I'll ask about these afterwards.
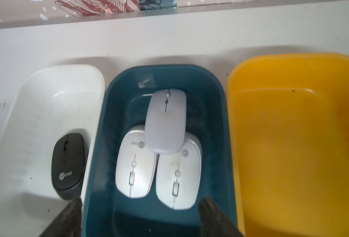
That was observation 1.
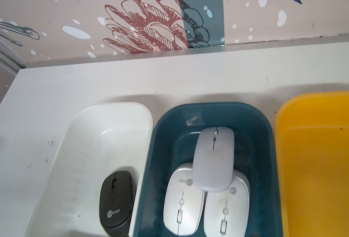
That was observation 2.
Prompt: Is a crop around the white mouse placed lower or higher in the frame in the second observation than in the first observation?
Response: Lower

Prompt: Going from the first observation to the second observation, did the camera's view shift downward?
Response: No

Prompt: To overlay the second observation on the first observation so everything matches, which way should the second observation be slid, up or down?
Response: Up

